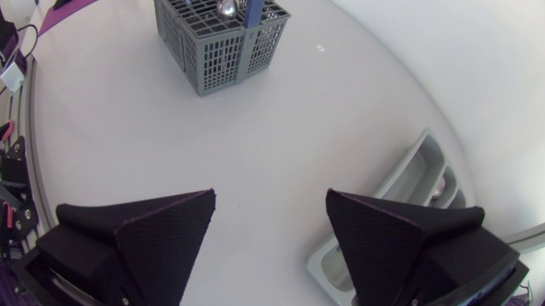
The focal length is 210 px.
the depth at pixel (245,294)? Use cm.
Estimated at 22.1 centimeters.
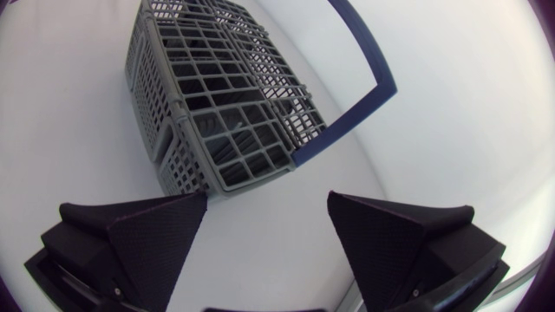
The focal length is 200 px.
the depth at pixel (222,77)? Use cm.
Estimated at 13.5 centimeters.
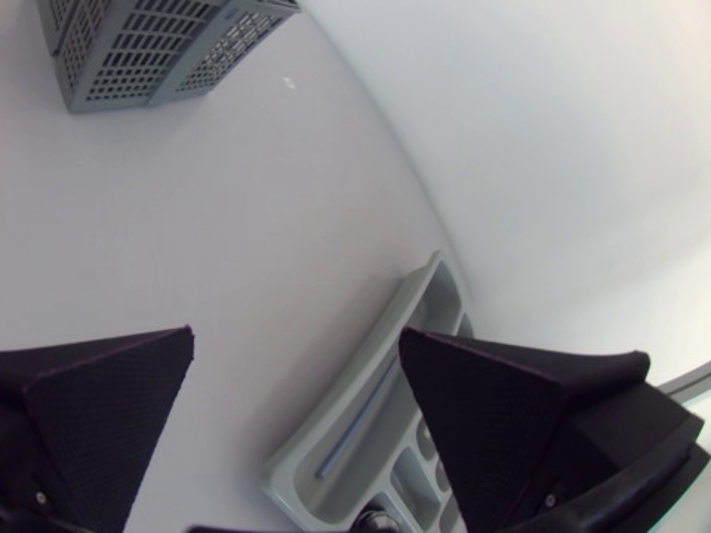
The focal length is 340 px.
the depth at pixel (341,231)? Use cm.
Estimated at 36.2 centimeters.
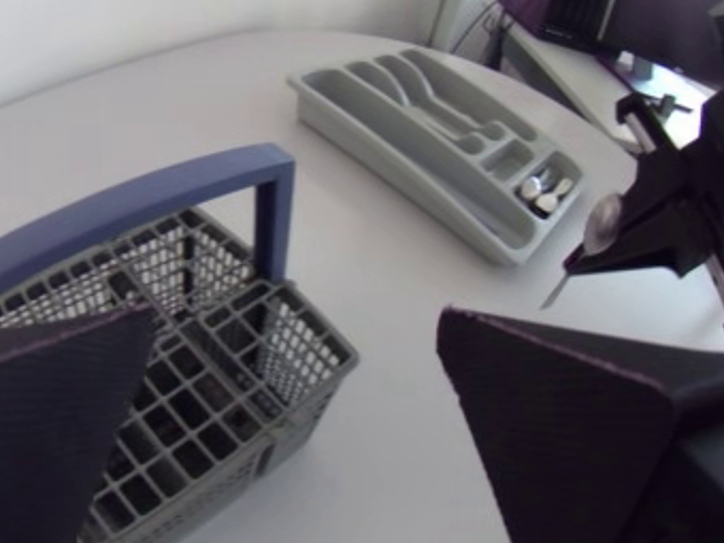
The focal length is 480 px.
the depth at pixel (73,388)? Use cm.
Estimated at 6.8 centimeters.
